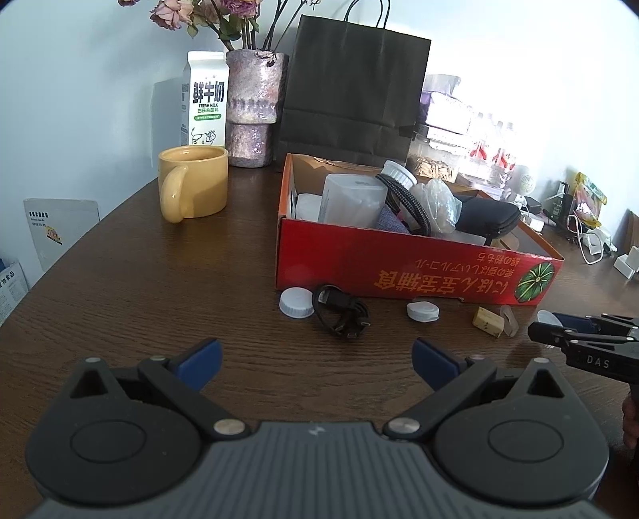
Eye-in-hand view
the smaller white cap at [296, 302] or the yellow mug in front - the smaller white cap
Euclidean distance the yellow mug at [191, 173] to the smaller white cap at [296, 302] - 0.21m
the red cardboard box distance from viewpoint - 0.25m
